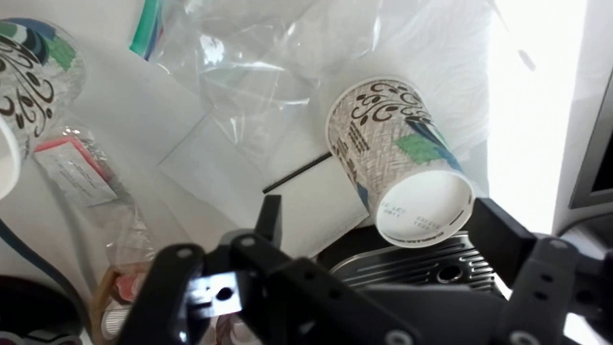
How wide should I open the fingers to get around the upside-down cup?
Options: 7 centimeters | 3 centimeters
=> 7 centimeters
Tell me the distance from the viewpoint to the upside-down cup.
Options: 37 centimeters | 23 centimeters
=> 23 centimeters
What is the maximum extent of the upside-down cup?
Options: 25 centimeters | 14 centimeters
=> 14 centimeters
